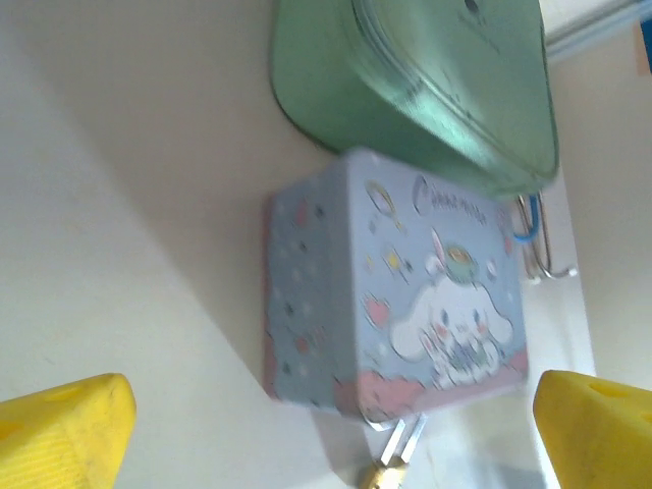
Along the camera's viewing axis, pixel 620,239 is 26 in out.
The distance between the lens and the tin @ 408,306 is 8 in.
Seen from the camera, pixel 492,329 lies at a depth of 10 in.
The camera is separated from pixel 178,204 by 8 in.
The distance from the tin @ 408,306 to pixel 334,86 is 5 in.
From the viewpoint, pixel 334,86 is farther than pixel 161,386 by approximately 2 in.
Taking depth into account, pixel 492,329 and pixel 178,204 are 8 in apart.
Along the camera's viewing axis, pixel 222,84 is 9 in out.
